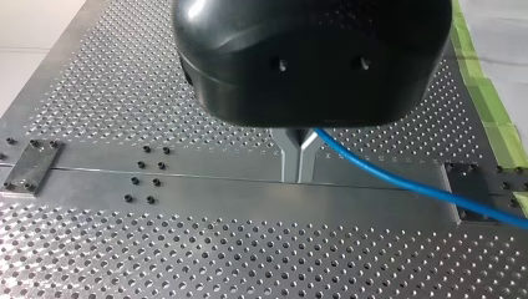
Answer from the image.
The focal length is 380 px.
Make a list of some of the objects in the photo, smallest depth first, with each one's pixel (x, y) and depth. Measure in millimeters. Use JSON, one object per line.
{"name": "metal bracket plate", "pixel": [29, 173], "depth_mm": 541}
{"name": "green tape", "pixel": [504, 140], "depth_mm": 602}

